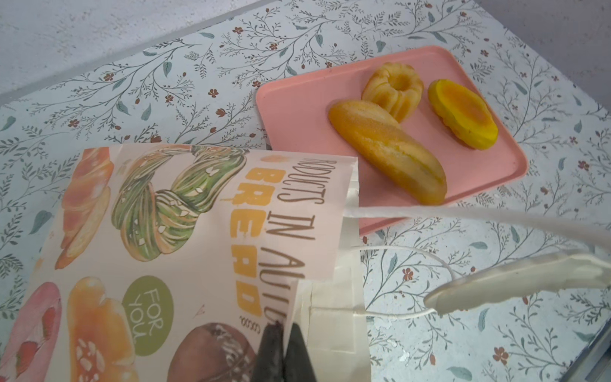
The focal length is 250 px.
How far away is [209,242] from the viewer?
0.444 feet

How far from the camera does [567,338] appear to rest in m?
0.350

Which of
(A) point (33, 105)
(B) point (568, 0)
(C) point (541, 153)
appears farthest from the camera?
(B) point (568, 0)

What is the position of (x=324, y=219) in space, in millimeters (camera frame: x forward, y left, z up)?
(122, -8, -13)

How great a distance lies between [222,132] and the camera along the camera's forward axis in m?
0.383

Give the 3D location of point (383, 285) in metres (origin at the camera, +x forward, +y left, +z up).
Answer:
(0.336, -0.098, -0.115)

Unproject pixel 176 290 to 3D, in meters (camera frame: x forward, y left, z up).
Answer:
(0.131, 0.071, -0.051)

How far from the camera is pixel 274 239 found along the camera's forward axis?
12.0 centimetres

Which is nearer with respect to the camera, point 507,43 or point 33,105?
point 33,105

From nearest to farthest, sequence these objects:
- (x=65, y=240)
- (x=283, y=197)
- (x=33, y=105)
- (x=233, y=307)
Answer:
(x=233, y=307) < (x=283, y=197) < (x=65, y=240) < (x=33, y=105)

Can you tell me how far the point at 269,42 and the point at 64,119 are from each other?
35.6 centimetres

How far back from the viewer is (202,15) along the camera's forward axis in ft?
1.587

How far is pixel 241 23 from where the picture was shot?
0.477 meters

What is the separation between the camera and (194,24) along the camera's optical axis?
47.6cm

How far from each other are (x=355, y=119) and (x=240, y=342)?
0.320m

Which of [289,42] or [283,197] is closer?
[283,197]

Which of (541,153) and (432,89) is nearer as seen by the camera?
(432,89)

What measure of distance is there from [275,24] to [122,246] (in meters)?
0.477

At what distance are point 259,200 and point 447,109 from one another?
15.50 inches

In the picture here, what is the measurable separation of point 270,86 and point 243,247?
0.350m

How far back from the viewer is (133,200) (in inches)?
6.82

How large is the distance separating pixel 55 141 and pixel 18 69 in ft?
0.485

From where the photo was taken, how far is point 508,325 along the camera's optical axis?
0.344m
